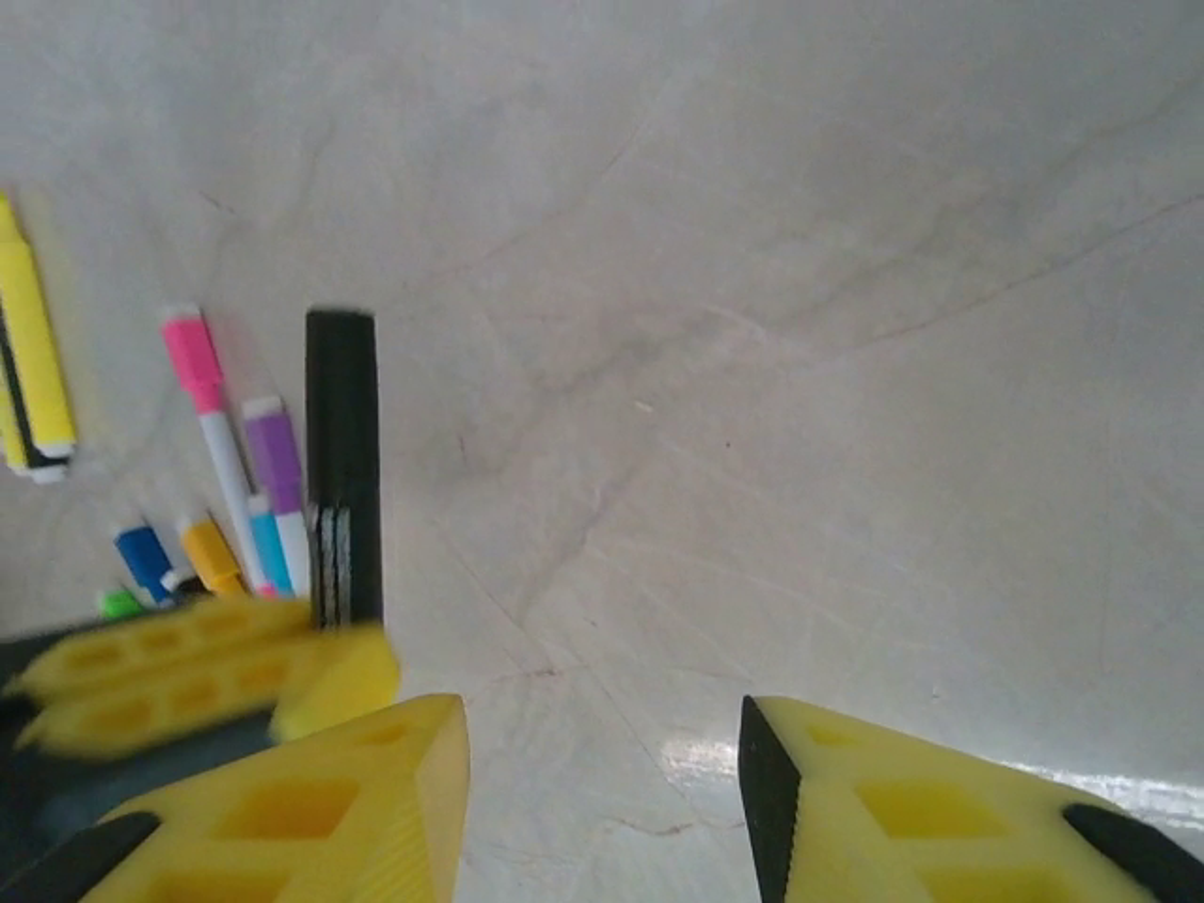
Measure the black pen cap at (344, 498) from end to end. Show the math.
Actual size ≈ 6.7 cm
Edge pixels: (340, 308), (347, 622)
Apparent size = √((347 − 340)² + (622 − 308)²) = 314 px
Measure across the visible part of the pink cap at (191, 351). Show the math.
Actual size ≈ 3.9 cm
Edge pixels: (177, 309), (211, 411)
Apparent size = √((211 − 177)² + (411 − 309)²) = 108 px
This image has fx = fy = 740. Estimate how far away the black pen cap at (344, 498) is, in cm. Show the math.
Distance = focal length × actual size / apparent size = 740 × 6.7 / 314 = 15.8 cm
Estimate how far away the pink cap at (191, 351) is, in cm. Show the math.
Distance = focal length × actual size / apparent size = 740 × 3.9 / 108 = 26.7 cm
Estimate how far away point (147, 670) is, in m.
0.142
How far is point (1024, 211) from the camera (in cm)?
13.2
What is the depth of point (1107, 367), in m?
0.129
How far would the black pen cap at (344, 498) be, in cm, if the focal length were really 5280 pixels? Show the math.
Distance = focal length × actual size / apparent size = 5280 × 6.7 / 314 = 112.7 cm
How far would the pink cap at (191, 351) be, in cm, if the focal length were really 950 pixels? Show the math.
Distance = focal length × actual size / apparent size = 950 × 3.9 / 108 = 34.3 cm
